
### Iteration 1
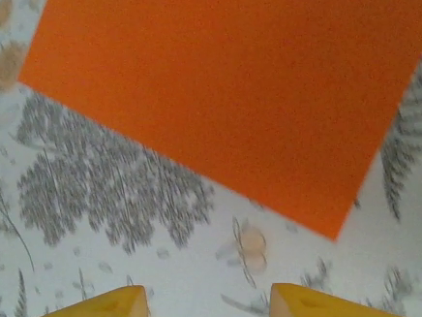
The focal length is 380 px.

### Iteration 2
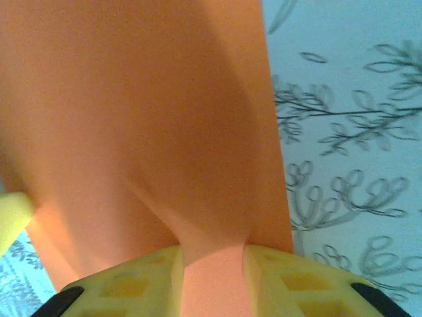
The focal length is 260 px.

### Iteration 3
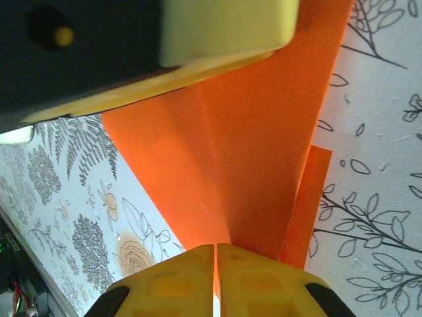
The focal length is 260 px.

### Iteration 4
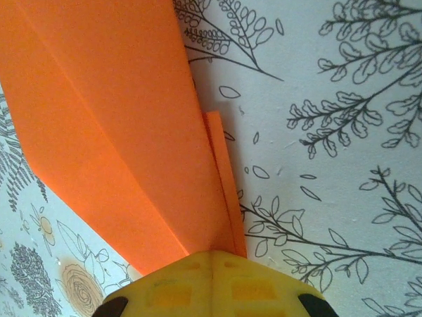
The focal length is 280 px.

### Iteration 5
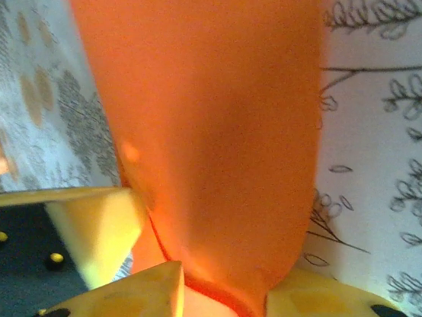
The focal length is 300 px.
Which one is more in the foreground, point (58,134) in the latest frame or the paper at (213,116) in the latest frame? The paper at (213,116) in the latest frame.
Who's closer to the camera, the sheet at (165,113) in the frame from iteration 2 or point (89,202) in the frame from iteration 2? The sheet at (165,113) in the frame from iteration 2.
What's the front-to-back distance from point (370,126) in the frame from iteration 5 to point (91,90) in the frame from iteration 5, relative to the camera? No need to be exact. 87 mm.
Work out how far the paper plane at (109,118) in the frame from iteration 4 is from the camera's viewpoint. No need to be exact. 90 mm.
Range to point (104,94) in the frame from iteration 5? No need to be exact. 128 mm.
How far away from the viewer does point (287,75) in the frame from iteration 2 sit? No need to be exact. 64 mm.
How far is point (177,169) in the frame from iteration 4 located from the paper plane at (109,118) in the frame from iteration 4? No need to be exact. 29 mm.
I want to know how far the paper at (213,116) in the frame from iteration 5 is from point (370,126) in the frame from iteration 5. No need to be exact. 41 mm.
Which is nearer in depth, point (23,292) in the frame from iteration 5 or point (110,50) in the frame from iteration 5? Point (23,292) in the frame from iteration 5.
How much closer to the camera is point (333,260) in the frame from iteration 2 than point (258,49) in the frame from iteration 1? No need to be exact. 75 mm.
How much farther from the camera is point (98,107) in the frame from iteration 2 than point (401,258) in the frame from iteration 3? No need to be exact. 34 mm.
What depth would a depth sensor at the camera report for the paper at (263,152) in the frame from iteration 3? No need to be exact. 80 mm.
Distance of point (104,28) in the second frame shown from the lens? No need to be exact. 84 mm.
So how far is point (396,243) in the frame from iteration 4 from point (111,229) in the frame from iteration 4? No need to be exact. 99 mm.
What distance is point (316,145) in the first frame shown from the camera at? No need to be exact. 137 mm.
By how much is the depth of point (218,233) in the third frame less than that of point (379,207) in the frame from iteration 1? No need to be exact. 28 mm.
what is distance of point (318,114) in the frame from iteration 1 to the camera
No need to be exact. 138 mm.
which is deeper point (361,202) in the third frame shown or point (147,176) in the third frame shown Point (147,176) in the third frame shown.
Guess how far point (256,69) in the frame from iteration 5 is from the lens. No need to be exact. 72 mm.
